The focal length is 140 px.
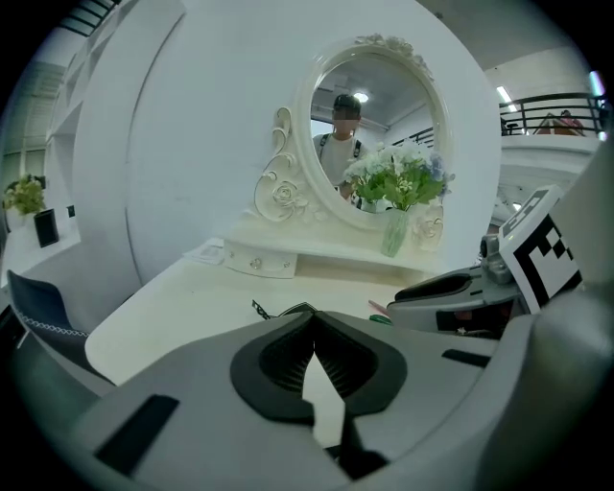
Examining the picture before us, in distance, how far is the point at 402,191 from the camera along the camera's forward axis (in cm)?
28.4

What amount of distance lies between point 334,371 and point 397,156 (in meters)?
0.358

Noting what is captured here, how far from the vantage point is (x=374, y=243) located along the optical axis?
0.437 m

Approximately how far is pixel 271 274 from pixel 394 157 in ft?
1.226

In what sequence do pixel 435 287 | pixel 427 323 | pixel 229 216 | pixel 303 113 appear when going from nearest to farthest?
pixel 427 323 < pixel 435 287 < pixel 303 113 < pixel 229 216

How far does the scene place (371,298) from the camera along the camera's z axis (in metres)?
0.329

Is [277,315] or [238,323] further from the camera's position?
[277,315]

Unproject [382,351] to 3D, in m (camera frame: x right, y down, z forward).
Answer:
(0.034, 0.050, 0.054)

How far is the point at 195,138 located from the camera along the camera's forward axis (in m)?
0.334

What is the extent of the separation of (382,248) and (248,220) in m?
0.385

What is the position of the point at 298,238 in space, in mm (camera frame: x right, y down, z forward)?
(-27, -14, 375)

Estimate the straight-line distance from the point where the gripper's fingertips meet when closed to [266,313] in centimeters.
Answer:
15.6

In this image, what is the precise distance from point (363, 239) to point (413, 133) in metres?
5.489

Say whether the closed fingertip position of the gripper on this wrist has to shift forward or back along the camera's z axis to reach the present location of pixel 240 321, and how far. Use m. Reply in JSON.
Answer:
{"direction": "forward", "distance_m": 0.092}

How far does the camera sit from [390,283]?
415mm

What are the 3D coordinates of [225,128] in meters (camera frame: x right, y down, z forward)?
(-0.253, -0.353, 0.335)

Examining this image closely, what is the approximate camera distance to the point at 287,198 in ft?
1.203

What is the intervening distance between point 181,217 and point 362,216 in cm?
61.3

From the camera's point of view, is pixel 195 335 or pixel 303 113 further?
pixel 303 113

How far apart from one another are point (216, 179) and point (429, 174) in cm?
58.0

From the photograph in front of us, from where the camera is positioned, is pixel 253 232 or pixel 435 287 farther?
pixel 253 232

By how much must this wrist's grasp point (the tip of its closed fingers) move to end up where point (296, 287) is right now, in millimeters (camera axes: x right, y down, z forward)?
(-36, 46, 212)

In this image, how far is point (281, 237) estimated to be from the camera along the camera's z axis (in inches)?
13.90

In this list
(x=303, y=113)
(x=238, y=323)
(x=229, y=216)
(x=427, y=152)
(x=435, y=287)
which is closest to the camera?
(x=435, y=287)

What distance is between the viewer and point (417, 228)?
1.432 ft

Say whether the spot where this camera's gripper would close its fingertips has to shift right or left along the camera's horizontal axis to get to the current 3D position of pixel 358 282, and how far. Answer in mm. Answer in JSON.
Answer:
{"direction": "right", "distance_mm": 131}

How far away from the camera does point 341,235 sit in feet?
1.410
